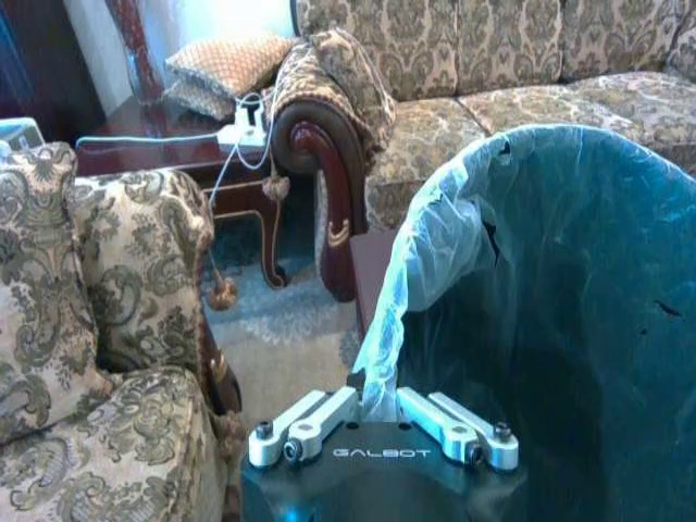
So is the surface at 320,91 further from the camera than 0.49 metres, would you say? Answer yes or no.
yes
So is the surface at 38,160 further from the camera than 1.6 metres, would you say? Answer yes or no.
no
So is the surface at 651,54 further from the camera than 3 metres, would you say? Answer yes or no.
no
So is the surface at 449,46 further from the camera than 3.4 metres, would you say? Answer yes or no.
no
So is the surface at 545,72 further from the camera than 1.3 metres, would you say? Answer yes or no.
yes
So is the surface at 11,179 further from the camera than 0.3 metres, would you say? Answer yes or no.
yes
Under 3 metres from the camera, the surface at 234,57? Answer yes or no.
yes
